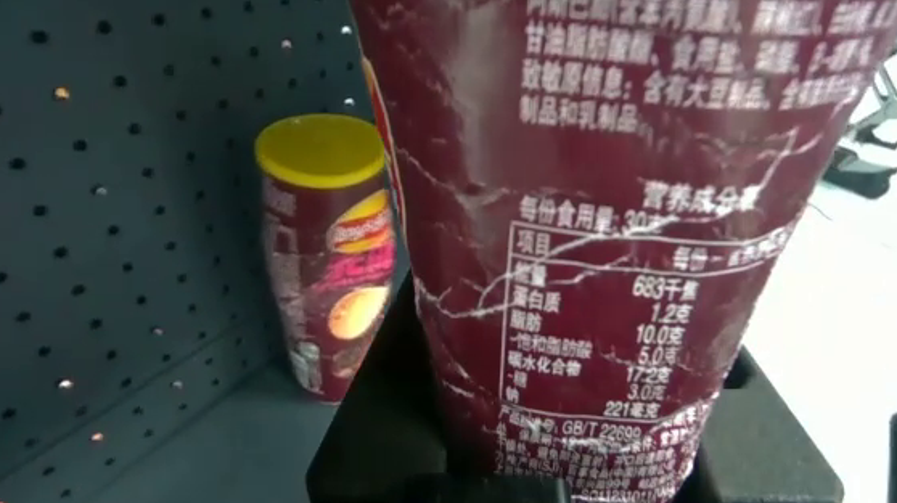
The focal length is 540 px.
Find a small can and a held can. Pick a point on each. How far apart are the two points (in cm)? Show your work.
Small can: at (331, 256), depth ≈ 32.3 cm
Held can: at (629, 200), depth ≈ 4.9 cm
Offset across the image ≈ 11.6 cm
Depth offset = 32.3 - 4.9 = 27.4 cm
Distance = √(offset across the image² + depth offset²) = √(11.6² + 27.4²) = 29.8 cm
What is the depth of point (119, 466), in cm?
33.8
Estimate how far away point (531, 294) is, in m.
0.06
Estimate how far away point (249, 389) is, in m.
0.40
